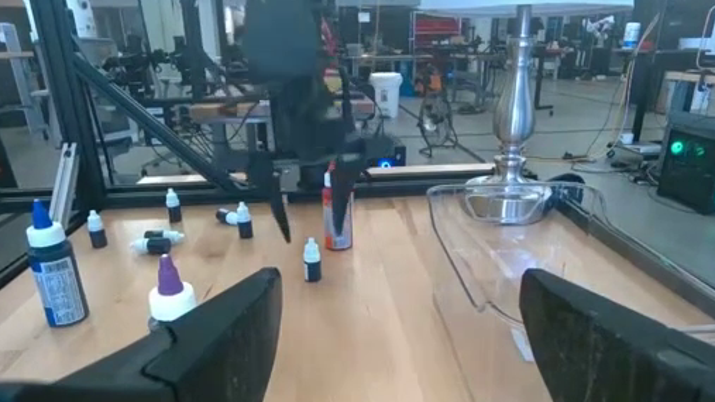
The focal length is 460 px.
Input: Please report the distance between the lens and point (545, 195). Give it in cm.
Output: Close to 64.2 centimetres.
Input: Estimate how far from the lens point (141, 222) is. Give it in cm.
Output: 66.4 centimetres from the camera.
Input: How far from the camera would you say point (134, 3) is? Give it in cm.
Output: Maybe 308.1 centimetres.
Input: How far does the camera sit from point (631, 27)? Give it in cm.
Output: Looks like 369.2 centimetres.
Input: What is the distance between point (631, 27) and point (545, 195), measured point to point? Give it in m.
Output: Just about 3.870 metres.
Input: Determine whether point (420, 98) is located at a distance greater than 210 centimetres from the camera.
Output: yes
